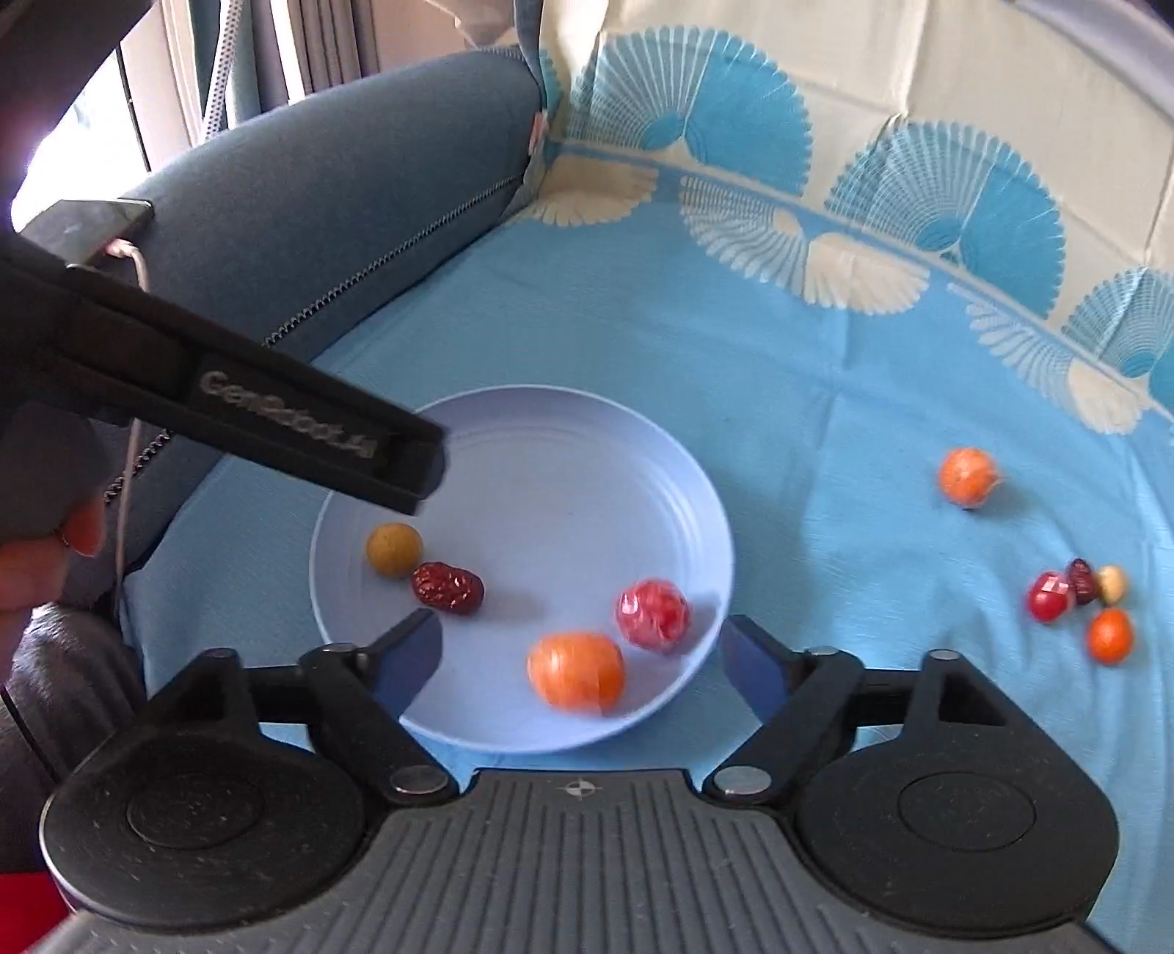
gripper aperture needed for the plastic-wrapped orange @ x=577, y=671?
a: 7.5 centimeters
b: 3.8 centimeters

b: 3.8 centimeters

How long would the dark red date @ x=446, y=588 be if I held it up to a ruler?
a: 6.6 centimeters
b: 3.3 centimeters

b: 3.3 centimeters

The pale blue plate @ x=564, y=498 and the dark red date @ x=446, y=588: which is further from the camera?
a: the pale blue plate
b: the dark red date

a: the pale blue plate

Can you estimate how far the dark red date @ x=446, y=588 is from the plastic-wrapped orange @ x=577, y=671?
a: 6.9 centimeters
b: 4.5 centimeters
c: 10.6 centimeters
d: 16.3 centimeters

a: 6.9 centimeters

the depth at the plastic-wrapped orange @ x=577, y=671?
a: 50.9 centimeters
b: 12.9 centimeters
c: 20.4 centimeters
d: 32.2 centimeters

c: 20.4 centimeters

